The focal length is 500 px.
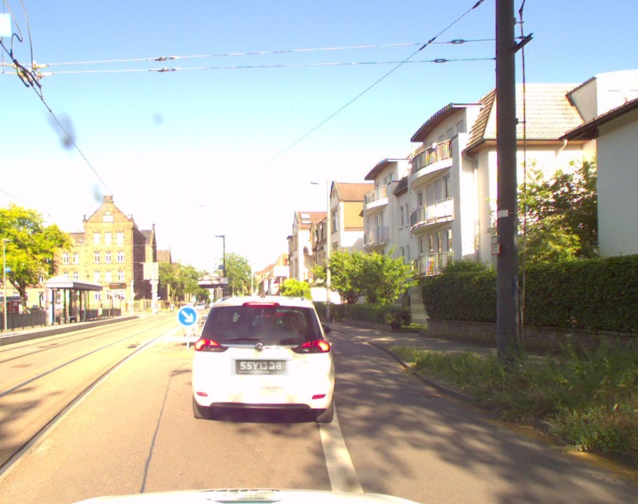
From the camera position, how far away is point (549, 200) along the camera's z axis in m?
21.0

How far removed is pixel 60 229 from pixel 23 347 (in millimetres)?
41762

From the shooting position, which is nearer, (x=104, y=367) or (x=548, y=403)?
(x=548, y=403)

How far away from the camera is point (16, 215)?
159 feet

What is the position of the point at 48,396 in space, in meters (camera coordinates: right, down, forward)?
(-4.55, 2.39, 7.56)

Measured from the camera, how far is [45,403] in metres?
7.01

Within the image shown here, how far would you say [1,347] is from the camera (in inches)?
653

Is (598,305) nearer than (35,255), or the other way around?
(598,305)

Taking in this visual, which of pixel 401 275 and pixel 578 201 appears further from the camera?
pixel 401 275

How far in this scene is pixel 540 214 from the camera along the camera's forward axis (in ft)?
69.8

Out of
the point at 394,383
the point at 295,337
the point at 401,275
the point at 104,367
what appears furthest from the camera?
the point at 401,275

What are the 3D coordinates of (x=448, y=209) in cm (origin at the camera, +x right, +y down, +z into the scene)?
(633, -202, 2760)

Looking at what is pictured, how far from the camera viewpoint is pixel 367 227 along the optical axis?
41888mm

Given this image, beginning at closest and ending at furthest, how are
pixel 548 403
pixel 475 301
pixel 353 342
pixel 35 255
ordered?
pixel 548 403 < pixel 475 301 < pixel 353 342 < pixel 35 255

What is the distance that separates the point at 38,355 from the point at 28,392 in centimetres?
692

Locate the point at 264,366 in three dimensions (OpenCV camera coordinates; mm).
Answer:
(-690, 1377, 5926)

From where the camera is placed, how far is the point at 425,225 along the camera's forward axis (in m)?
29.1

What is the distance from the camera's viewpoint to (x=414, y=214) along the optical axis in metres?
30.3

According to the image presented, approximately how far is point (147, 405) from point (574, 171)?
19837 millimetres

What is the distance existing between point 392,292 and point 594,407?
79.7ft

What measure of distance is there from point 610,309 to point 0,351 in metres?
17.7

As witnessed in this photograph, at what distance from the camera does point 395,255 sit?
118 ft

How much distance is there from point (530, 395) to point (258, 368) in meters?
3.56
